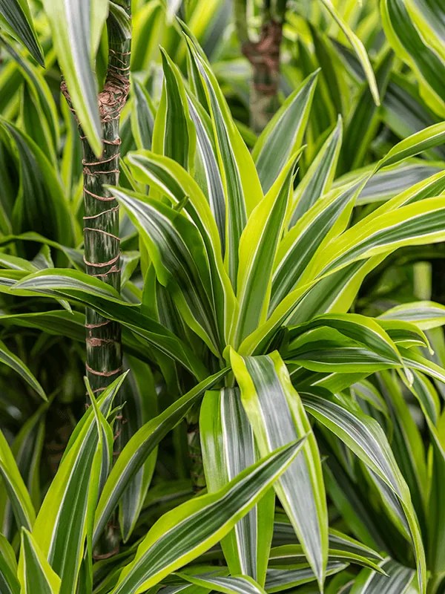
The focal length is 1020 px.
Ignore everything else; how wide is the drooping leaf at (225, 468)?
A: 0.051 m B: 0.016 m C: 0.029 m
A
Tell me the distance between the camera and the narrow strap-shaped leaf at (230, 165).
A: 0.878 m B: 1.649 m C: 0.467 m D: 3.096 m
A
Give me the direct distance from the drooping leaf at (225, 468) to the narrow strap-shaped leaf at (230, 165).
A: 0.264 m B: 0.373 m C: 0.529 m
A
